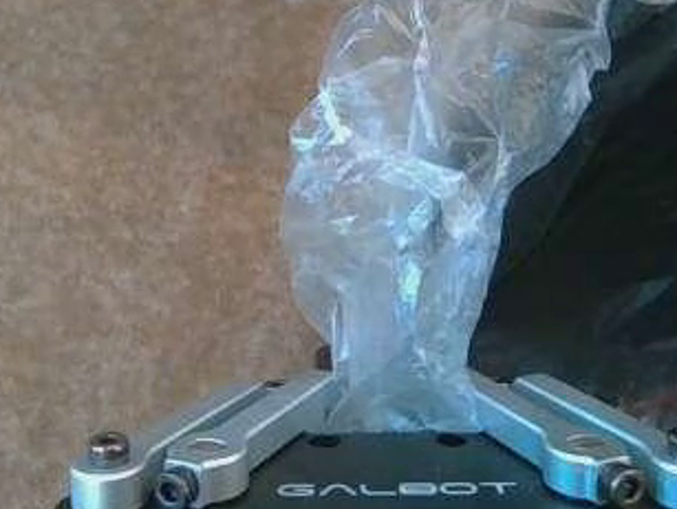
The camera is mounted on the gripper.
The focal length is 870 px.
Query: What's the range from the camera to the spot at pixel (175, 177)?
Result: 460 millimetres
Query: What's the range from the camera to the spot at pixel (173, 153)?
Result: 463 millimetres
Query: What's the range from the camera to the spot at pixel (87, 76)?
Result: 463 millimetres
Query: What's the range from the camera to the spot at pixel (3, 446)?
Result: 410 millimetres
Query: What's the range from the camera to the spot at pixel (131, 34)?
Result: 475 millimetres
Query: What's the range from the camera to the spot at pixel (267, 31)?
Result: 494 millimetres
